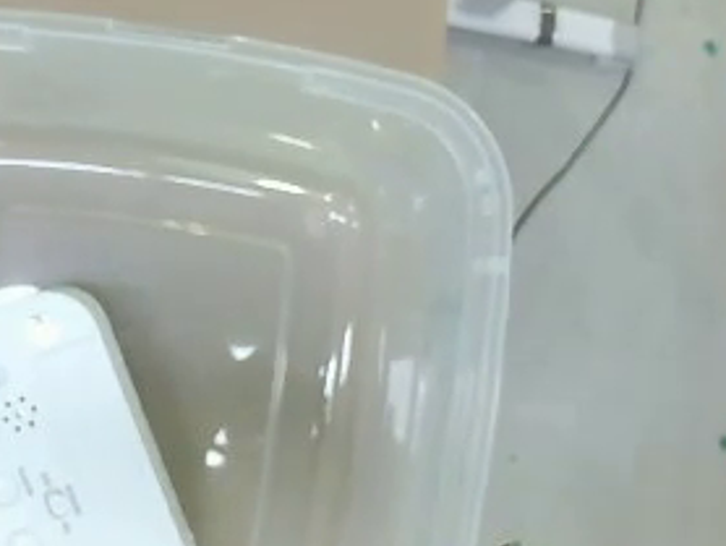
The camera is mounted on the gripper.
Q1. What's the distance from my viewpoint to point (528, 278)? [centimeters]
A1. 141.0

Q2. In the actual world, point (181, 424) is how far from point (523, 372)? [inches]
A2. 43.5

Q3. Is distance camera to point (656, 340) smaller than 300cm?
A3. yes

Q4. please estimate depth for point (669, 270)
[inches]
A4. 57.6

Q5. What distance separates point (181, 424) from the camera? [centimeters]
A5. 35.0

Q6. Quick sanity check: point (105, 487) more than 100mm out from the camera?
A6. yes

